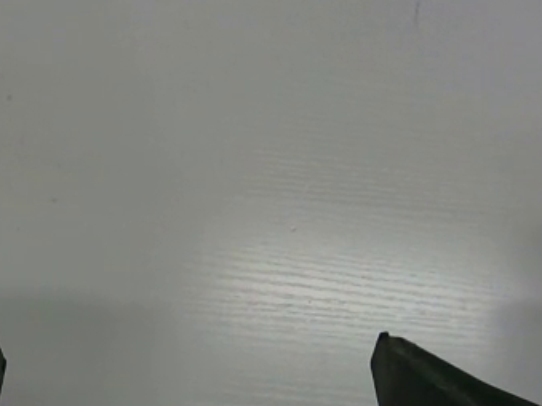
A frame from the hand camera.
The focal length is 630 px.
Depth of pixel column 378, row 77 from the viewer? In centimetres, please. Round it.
~34 centimetres

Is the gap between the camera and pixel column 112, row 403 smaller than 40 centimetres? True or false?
True

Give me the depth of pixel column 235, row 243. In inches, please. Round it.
~12 inches

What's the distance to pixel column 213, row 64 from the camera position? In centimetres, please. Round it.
~32 centimetres

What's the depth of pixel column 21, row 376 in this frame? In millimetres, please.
~275 millimetres

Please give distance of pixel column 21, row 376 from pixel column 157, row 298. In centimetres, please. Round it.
~7 centimetres

